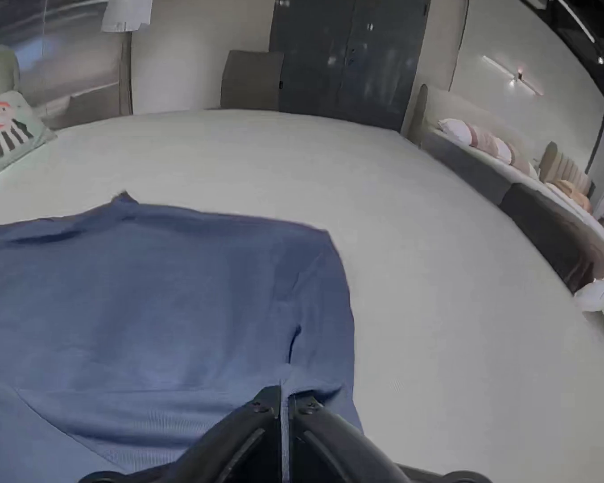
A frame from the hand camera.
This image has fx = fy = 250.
How far does the camera sit from the surface at (x=247, y=315)?
[1] 11.7 inches
[2] 5.8 inches
[2] 5.8 inches
When you look at this picture and think about how far things are from the camera, which would you say is nearer, the surface at (x=155, y=164) or the surface at (x=129, y=361)?
[1] the surface at (x=155, y=164)
[2] the surface at (x=129, y=361)
[2] the surface at (x=129, y=361)
Tell me which of the surface at (x=89, y=303) and the surface at (x=485, y=146) sits nearer to the lens.
[1] the surface at (x=485, y=146)
[2] the surface at (x=89, y=303)
[2] the surface at (x=89, y=303)
How far away from the viewer does the surface at (x=64, y=290) sit?
[1] 2.5 inches
[2] 11.2 inches
[3] 5.3 inches
[3] 5.3 inches
Tell me the distance between the camera and the surface at (x=142, y=305).
[1] 3.8 inches
[2] 5.5 inches
[2] 5.5 inches
Give me the direct distance from the surface at (x=485, y=146) to the surface at (x=129, y=361).
[1] 111.7 inches
[2] 52.1 inches
[1] 111.7 inches
